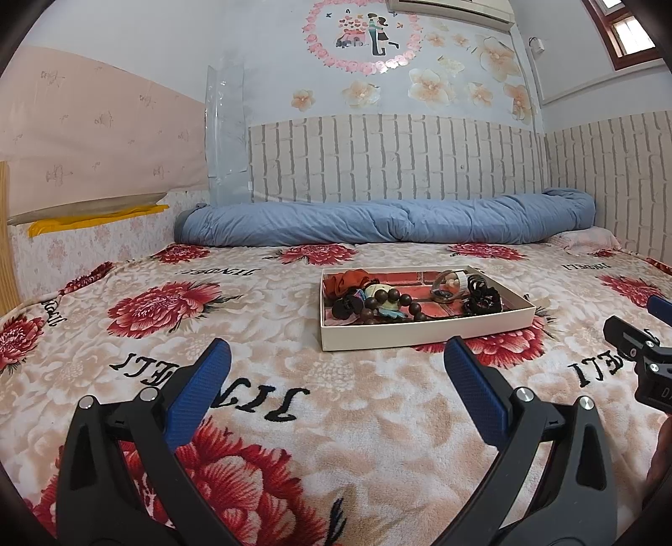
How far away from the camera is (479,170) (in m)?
1.231

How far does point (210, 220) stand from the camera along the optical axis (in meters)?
1.020

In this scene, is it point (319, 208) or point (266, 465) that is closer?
point (266, 465)

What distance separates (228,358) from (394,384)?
0.196 meters

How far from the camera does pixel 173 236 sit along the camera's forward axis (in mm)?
1019

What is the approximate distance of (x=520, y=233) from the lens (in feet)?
2.814

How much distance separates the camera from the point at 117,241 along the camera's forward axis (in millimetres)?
679

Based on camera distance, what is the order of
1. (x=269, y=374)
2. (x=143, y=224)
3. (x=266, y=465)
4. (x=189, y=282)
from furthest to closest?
(x=143, y=224) > (x=189, y=282) > (x=269, y=374) > (x=266, y=465)

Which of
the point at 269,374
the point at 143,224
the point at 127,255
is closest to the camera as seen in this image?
the point at 269,374

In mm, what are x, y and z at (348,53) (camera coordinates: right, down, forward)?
(71, -1225, 1111)

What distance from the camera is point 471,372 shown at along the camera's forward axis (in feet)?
0.260

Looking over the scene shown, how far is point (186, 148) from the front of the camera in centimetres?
105.7

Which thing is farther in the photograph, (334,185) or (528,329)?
(334,185)

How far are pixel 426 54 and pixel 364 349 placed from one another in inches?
63.66

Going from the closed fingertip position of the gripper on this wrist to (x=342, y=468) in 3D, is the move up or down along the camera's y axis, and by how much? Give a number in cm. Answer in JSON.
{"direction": "down", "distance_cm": 11.4}

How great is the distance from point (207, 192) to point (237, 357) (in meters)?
1.272

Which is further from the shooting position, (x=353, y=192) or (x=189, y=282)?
(x=353, y=192)

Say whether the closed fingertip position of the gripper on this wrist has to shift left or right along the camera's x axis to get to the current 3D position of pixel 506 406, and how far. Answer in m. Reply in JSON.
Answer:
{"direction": "right", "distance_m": 0.051}

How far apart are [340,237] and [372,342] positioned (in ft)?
2.242

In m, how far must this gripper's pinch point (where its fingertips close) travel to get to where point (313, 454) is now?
0.118

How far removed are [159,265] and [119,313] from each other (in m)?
0.405

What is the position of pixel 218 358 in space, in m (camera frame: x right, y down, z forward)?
(-0.051, 0.040, 0.101)

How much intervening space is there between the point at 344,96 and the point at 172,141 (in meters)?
0.917

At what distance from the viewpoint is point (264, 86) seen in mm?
1205

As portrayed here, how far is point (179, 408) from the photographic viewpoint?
2.54 inches

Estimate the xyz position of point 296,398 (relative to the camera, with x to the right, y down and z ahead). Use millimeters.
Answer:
(-39, 128, 230)

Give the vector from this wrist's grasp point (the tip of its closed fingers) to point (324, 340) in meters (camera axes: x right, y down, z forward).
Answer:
(-0.013, 0.053, 0.175)
